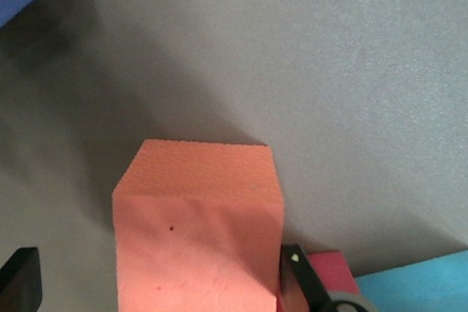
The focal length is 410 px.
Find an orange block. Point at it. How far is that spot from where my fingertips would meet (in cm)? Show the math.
Where the fingertips would meet: pixel (160, 251), depth ≈ 16.4 cm
Orange block: pixel (198, 207), depth ≈ 13.6 cm
Forward = object depth - fingertip depth = 13.6 - 16.4 = -2.8 cm
Right of the fingertips ≈ 1.4 cm
Down from the fingertips ≈ -2.5 cm
Distance = √(forward² + right² + down²) = √((-2.8)² + 1.4² + (-2.5)²) = 4.0 cm
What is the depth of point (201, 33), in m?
0.181
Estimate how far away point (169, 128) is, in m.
0.192
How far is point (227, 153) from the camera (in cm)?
17.7
